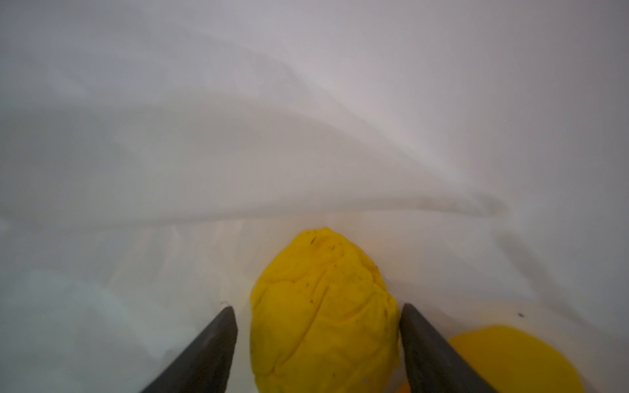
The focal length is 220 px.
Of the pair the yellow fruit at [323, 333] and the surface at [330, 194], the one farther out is the surface at [330, 194].
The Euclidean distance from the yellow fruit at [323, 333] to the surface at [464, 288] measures 9.5 centimetres.
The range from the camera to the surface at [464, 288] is 13.0 centimetres.
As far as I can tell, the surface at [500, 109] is 17.0 centimetres from the camera.
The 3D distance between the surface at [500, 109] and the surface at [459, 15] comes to 11.3 centimetres.
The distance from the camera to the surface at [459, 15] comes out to 21.7 centimetres.
